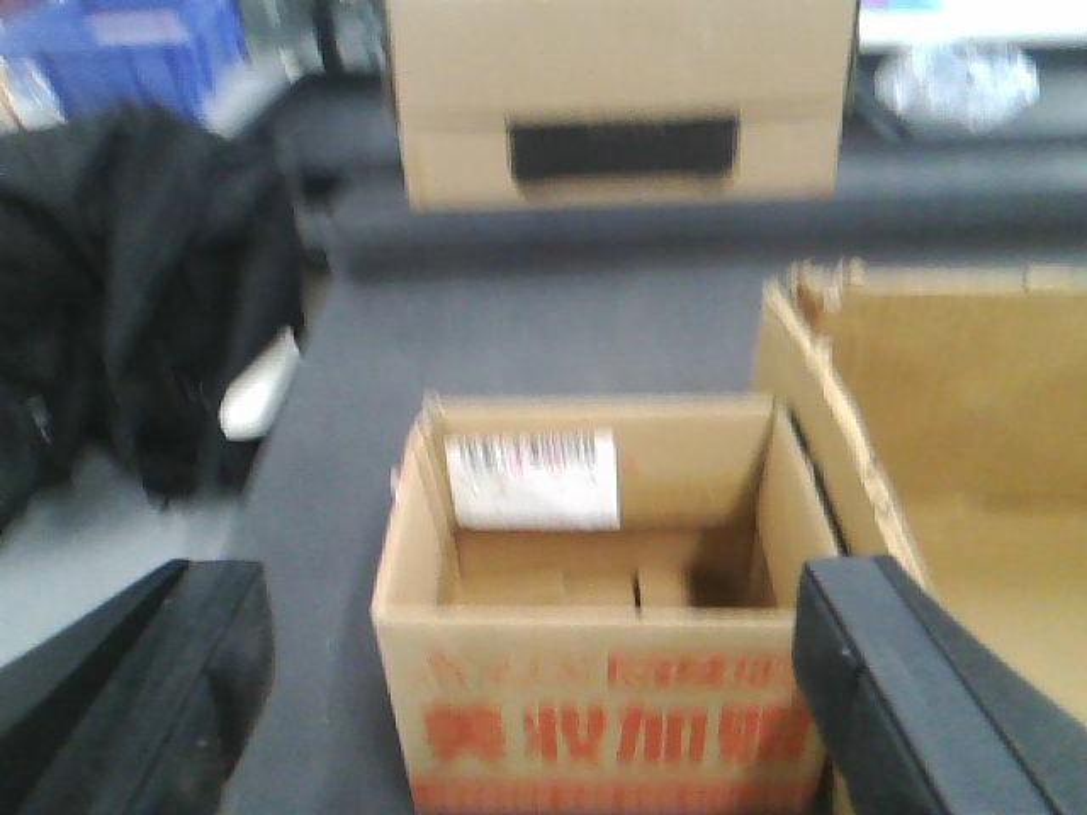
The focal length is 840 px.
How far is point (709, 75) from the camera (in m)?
0.796
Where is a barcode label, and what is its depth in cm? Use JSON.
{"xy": [515, 479], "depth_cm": 48.9}
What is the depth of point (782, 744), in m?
0.380
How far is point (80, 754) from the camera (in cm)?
7.3
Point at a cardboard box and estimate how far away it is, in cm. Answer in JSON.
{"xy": [934, 389], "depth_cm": 52.3}
